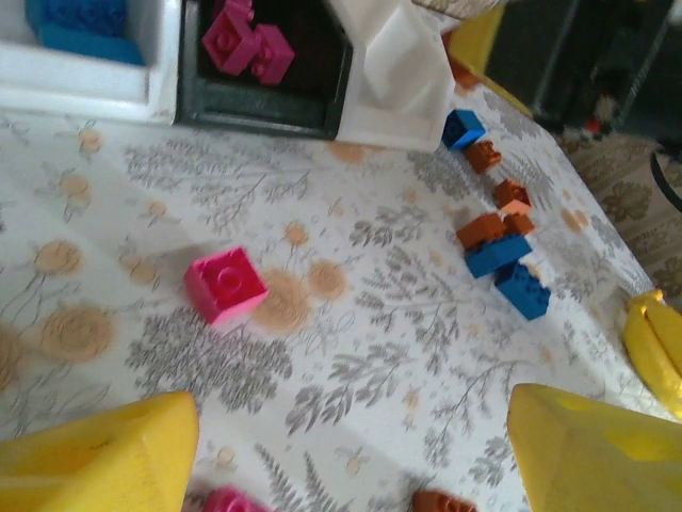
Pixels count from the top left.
If the magenta-pink square brick at pixel (224, 285) and the blue brick at pixel (522, 288) swapped places, would the magenta-pink square brick at pixel (224, 285) end up farther from the camera than it is now?
=> Yes.
Should the photographer's focus distance for the blue brick at pixel (522, 288) be set farther or nearer compared with that for the magenta-pink square brick at pixel (224, 285)?
=> Farther.
To wedge a folded napkin into the gap between the small magenta plastic brick at pixel (230, 43) and the blue brick at pixel (522, 288), which side of the blue brick at pixel (522, 288) should it go against, from the camera's view: right or left?
=> Left.
Suppose I flip the picture like a mirror. Where does the magenta-pink square brick at pixel (224, 285) land relative to the blue brick at pixel (522, 288): left or right?
=> Right.
